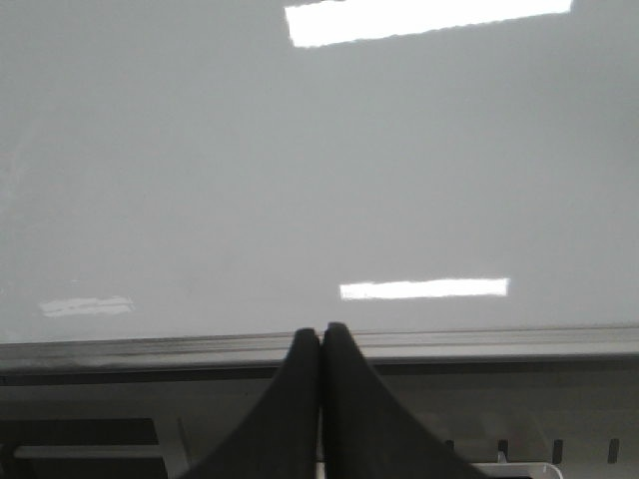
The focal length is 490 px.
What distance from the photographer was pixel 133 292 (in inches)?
13.39

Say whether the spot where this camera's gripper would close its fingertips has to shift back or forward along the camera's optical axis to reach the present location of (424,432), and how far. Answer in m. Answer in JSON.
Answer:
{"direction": "back", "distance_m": 0.045}

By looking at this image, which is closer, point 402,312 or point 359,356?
point 359,356

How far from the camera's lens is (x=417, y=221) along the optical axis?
1.044 feet

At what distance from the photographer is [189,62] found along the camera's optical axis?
1.177 feet

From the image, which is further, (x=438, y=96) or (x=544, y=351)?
(x=438, y=96)

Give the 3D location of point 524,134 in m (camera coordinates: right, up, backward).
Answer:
(0.128, 0.060, -0.314)

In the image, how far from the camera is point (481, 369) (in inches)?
12.08

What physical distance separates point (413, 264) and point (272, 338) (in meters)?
0.10

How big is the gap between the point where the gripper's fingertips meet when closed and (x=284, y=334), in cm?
20.9

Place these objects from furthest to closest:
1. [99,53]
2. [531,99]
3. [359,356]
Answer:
1. [99,53]
2. [531,99]
3. [359,356]

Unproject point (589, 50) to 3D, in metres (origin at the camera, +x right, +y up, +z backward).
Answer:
(0.168, 0.113, -0.312)

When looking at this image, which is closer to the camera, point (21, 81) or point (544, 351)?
point (544, 351)

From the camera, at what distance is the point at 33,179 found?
0.37 metres

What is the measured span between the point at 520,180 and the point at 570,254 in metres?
0.06

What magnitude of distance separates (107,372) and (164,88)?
8.01 inches

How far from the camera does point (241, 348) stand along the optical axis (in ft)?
1.06

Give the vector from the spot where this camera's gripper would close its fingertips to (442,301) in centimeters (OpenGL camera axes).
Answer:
(7.5, -1.4, -19.3)

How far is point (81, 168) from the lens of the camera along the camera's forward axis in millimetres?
361

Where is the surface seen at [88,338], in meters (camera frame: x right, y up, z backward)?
(-0.163, -0.076, -0.341)

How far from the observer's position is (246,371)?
324 millimetres

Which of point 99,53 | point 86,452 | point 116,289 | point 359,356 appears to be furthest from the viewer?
point 86,452

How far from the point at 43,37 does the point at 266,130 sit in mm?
195

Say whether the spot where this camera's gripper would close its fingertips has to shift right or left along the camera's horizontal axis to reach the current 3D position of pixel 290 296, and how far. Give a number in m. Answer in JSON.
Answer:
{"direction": "left", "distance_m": 0.023}

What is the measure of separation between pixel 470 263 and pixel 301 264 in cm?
10.9

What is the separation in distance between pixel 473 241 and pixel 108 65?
29.3cm

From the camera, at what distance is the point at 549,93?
31.4 cm
